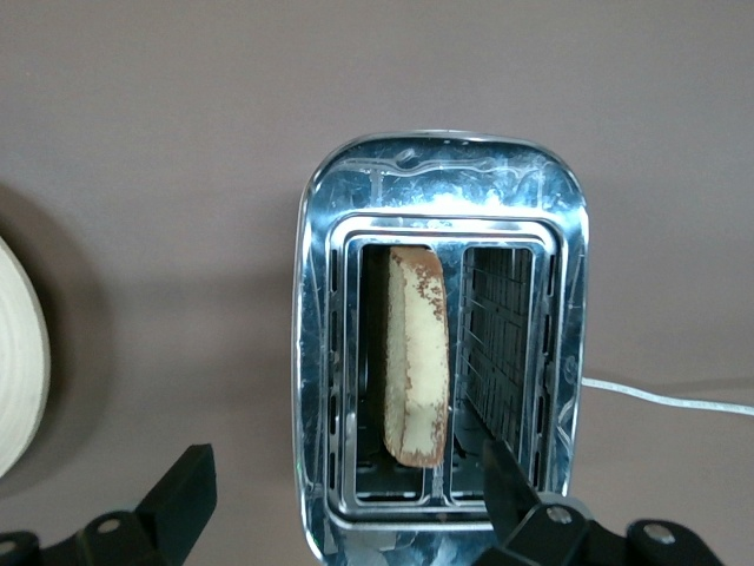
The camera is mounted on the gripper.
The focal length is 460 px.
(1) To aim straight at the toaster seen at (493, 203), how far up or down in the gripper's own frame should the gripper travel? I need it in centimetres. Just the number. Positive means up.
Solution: 9.2
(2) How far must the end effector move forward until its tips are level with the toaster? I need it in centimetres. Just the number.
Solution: 7.3
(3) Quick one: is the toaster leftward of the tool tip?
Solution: no
